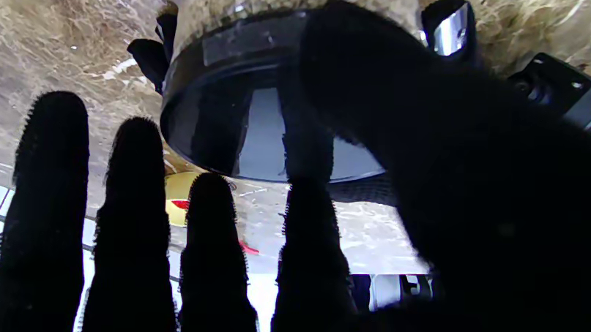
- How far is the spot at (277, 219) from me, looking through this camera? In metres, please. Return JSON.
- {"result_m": 0.568}
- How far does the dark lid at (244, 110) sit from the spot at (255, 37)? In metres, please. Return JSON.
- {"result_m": 0.022}
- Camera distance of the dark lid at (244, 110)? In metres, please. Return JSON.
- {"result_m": 0.115}
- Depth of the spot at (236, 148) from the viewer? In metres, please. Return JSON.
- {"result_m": 0.132}
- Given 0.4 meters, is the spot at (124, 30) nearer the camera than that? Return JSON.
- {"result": true}
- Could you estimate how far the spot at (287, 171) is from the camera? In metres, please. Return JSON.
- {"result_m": 0.144}
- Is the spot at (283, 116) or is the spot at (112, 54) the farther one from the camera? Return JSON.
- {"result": "spot at (112, 54)"}
